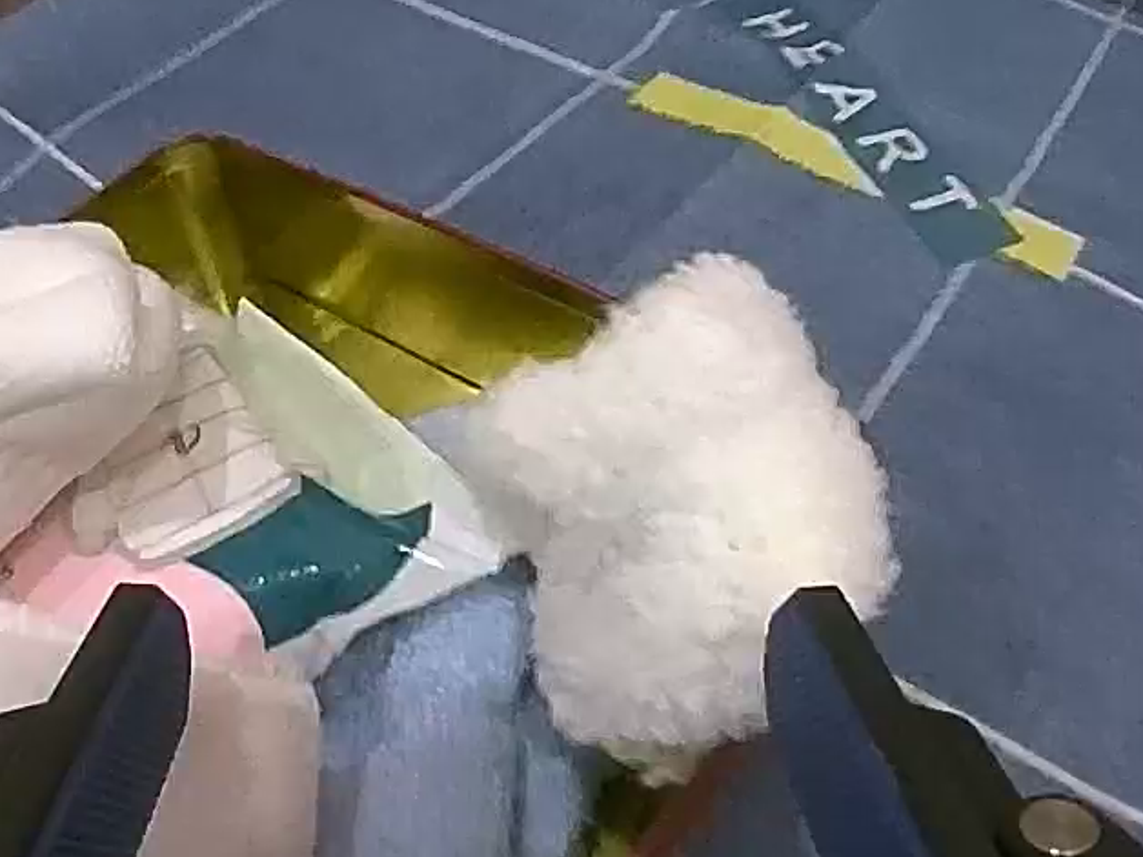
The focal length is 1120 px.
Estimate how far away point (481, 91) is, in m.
0.328
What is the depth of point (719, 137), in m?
0.301
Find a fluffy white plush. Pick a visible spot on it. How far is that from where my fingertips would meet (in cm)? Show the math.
Where the fingertips would meet: pixel (479, 625), depth ≈ 12.9 cm
Fluffy white plush: pixel (677, 473), depth ≈ 13.6 cm
Ahead = object depth - fingertip depth = 13.6 - 12.9 = 0.7 cm
Right of the fingertips ≈ 2.4 cm
Down from the fingertips ≈ -1.7 cm
Distance = √(ahead² + right² + down²) = √(0.7² + 2.4² + (-1.7)²) = 3.0 cm
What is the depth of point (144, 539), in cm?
16.4
